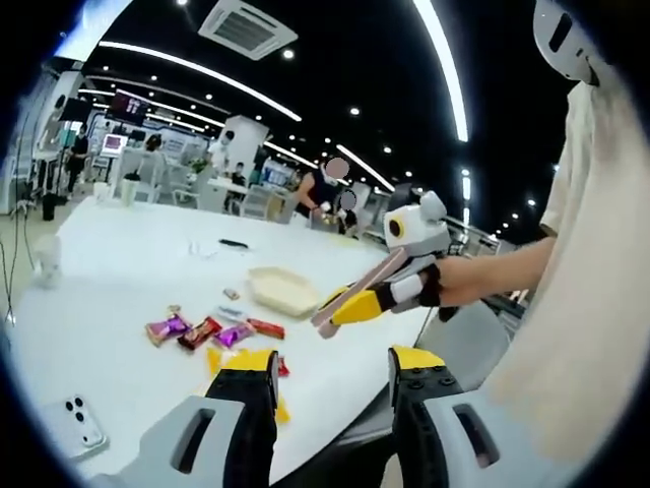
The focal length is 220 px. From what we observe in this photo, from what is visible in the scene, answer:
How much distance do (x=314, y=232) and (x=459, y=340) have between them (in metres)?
1.392

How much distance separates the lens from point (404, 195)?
87.79 inches

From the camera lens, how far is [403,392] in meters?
0.069

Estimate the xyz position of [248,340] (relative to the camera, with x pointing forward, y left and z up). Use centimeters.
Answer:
(34.2, 14.5, -16.4)

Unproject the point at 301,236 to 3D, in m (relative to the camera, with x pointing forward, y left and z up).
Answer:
(1.370, 0.179, 0.076)

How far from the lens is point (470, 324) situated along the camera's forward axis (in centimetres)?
41.5

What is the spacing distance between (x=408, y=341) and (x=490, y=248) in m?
5.567

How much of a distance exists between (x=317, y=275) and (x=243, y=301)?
0.384m

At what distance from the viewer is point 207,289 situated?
1.410 feet

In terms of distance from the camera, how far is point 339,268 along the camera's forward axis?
0.990 meters

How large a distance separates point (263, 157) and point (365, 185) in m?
2.618

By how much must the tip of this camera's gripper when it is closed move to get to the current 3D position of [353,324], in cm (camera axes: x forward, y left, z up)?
(41.9, -6.8, -15.2)

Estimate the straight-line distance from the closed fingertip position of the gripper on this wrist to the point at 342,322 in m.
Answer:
0.079

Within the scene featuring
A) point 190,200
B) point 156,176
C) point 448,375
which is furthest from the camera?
point 190,200

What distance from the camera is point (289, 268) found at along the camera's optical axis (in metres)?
0.758

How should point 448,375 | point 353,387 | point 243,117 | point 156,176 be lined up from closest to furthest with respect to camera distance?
1. point 448,375
2. point 353,387
3. point 156,176
4. point 243,117

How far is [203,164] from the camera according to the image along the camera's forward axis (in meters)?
2.461

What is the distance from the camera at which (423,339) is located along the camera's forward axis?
22.50 inches

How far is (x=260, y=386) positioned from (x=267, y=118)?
18.805 feet

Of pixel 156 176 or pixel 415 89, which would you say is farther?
pixel 415 89

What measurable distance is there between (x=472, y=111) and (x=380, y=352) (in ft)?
9.915

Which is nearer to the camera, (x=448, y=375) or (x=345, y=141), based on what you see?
(x=448, y=375)

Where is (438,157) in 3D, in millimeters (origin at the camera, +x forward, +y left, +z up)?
(3682, -2212, 1847)

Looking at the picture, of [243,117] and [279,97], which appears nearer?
[279,97]

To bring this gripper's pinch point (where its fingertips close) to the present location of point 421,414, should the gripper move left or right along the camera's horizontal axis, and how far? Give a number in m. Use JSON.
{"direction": "right", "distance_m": 0.035}

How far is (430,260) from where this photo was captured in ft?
0.732

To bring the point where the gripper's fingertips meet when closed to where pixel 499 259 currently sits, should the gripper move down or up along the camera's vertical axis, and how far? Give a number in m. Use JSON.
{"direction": "up", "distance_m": 0.035}
